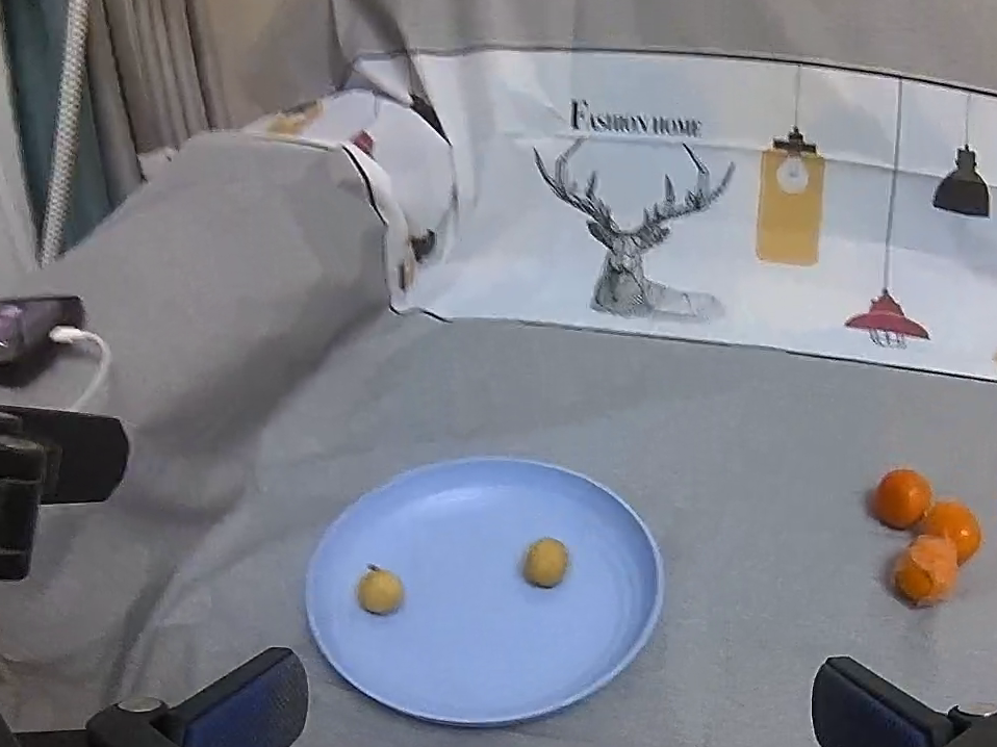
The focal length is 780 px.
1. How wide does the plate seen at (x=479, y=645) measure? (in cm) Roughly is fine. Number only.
20
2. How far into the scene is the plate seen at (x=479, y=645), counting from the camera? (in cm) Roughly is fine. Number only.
41
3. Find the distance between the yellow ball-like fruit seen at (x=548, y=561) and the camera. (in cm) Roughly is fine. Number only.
44
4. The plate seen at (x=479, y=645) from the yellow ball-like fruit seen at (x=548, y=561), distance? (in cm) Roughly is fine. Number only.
6
